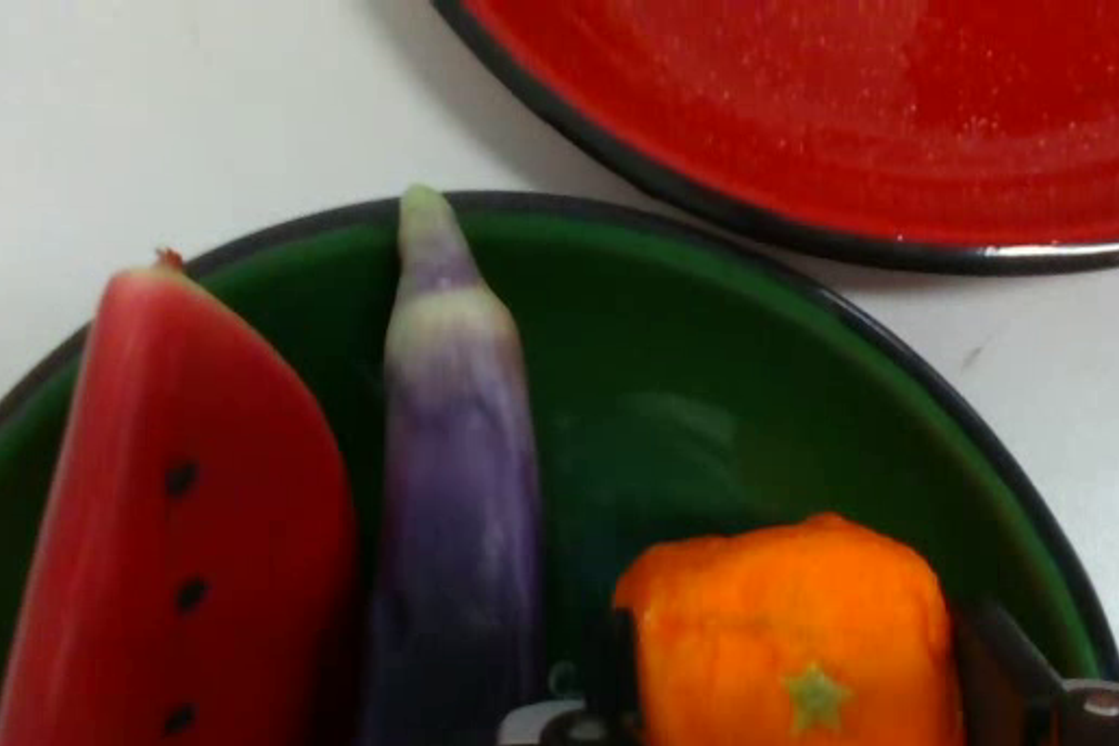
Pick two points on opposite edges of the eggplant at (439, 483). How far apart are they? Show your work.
True size ≈ 2.4 cm
Edges: (383, 479), (539, 491)
Size in the image = √((539 - 383)² + (491 - 479)²) = 156 px
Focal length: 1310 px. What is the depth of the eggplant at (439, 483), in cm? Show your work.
Depth = focal length · true size / size in the image = 1310 · 2.4 / 156 = 20.2 cm
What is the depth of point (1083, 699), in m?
0.149
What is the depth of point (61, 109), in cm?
25.4
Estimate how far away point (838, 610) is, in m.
0.183
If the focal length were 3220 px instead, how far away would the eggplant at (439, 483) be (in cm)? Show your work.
Depth = focal length · true size / size in the image = 3220 · 2.4 / 156 = 49.5 cm
